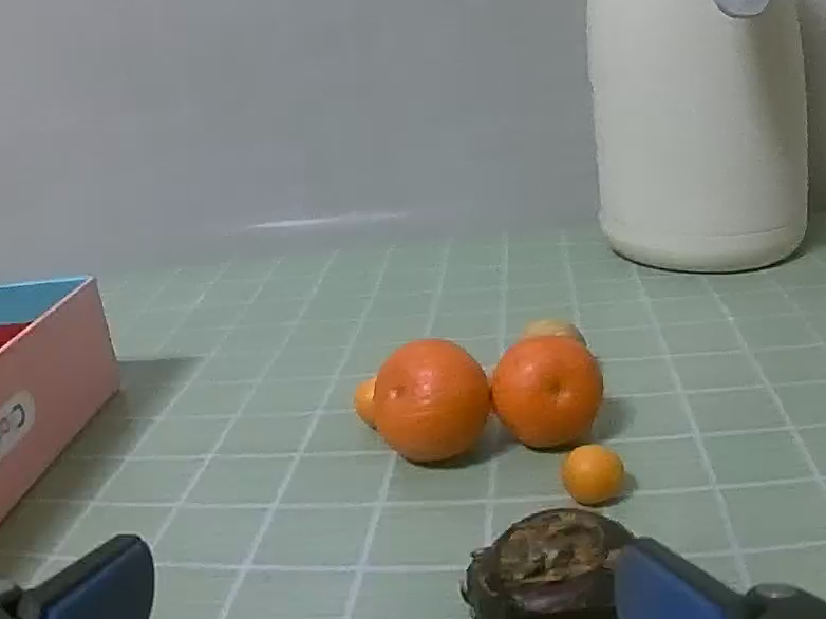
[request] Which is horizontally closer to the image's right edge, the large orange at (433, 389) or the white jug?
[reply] the white jug
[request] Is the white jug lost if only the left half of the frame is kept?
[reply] yes
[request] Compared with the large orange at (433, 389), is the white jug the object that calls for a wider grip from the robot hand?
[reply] yes
